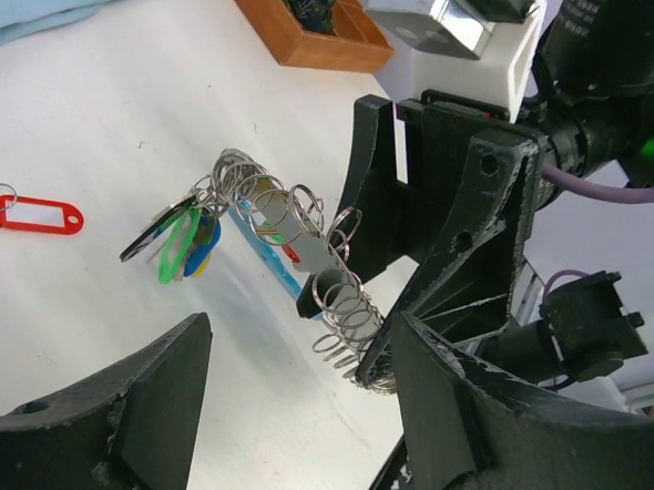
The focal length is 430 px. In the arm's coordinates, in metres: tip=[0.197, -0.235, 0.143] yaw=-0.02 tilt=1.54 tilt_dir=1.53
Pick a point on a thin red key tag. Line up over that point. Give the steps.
Thin red key tag: at (22, 213)
Spot straight below the gripper: (154, 423)
Offset right in the image ≈ -0.101 m
Offset up in the image ≈ 0.099 m
Image right, in the arm's axes = (cos(yaw), sin(yaw)) = (cos(-0.02), sin(-0.02)) = (1.000, -0.020)
Image up, in the arm's axes = (-sin(yaw), cos(yaw)) = (0.020, 1.000)
Move = offset right × image right + offset up × image up = -0.101 × (1.000, -0.020) + 0.099 × (0.020, 1.000) = (-0.099, 0.101) m
New position = tip + move = (0.197, -0.235) + (-0.099, 0.101) = (0.098, -0.134) m
Distance to move = √((-0.099)² + 0.101²) = 0.141 m
Lined up to begin with (within 0.02 m)? 0.141 ≥ 0.02, so no
